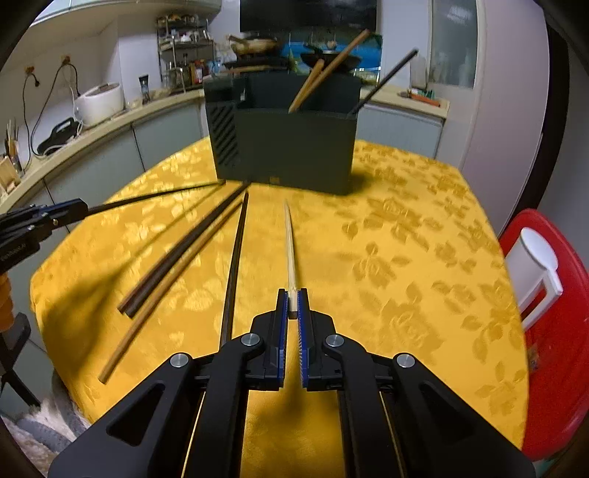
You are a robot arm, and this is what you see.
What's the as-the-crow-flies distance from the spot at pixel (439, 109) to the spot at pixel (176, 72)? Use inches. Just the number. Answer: 56.1
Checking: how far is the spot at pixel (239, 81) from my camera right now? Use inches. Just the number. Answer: 9.4
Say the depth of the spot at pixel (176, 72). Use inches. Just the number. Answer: 37.4
